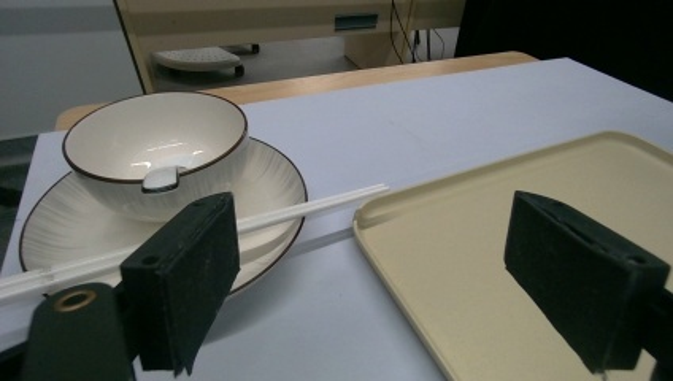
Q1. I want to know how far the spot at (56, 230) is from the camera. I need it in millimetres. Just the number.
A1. 230

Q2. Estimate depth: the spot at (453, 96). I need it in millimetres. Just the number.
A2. 475

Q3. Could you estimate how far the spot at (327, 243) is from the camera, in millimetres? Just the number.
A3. 262

